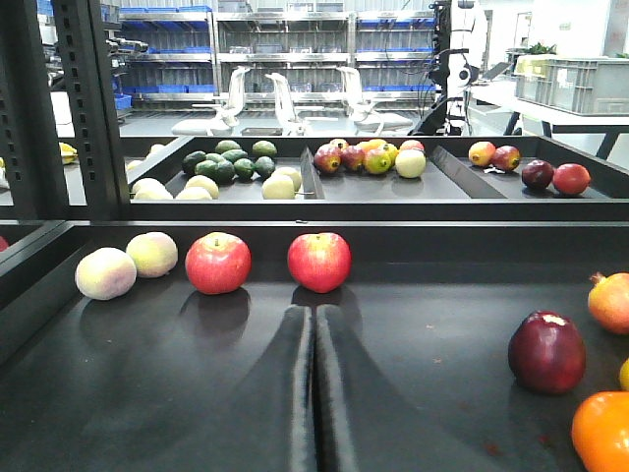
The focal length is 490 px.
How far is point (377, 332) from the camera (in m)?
0.648
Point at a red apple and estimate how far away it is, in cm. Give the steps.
Location: (219, 256)
Edge pixels: (185, 263), (251, 263)
Span in the image = 251 − 185 = 66 px
True span ≈ 9.7 cm
Depth = focal length × true span / span in the image = 490 × 9.7 / 66 = 72.0 cm
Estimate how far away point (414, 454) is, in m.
0.061
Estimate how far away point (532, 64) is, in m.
2.419
